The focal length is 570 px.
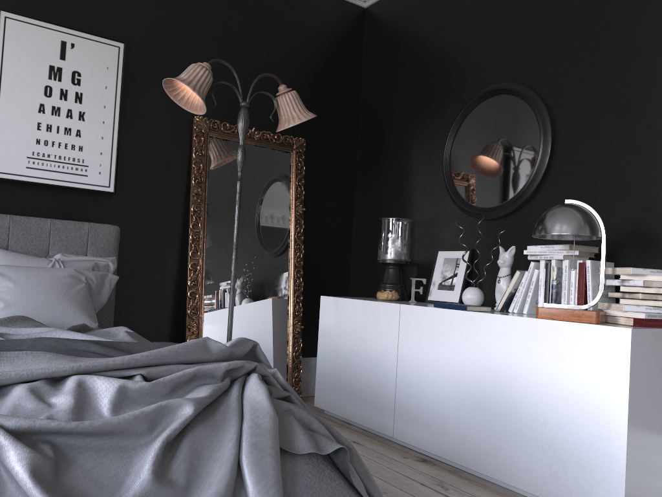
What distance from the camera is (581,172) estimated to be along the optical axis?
3368 millimetres

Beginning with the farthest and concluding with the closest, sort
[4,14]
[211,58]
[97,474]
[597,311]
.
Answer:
[211,58]
[4,14]
[597,311]
[97,474]

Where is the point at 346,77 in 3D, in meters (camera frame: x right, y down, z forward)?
(0.14, -1.65, 5.17)

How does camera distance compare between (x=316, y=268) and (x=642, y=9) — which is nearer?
(x=642, y=9)

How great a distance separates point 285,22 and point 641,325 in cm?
365

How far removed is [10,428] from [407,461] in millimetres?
2398

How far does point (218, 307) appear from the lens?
433cm

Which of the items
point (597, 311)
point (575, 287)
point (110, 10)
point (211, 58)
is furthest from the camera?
point (211, 58)

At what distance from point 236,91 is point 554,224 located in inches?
89.0

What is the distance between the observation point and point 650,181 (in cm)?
303

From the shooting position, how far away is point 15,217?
11.7ft

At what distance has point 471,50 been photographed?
416cm

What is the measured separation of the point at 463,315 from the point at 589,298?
2.13 ft

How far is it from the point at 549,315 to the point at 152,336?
2.79 m

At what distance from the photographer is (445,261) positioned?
13.7 ft

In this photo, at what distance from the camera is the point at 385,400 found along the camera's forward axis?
145 inches

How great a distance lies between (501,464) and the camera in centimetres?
290

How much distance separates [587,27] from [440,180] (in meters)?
1.40

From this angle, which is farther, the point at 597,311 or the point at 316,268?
the point at 316,268

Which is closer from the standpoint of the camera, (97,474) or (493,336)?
(97,474)

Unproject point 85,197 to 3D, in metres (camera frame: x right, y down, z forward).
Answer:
(-1.69, -0.43, 3.94)

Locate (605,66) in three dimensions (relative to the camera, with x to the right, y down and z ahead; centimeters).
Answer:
(157, -111, 329)

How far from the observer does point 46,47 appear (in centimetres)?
376
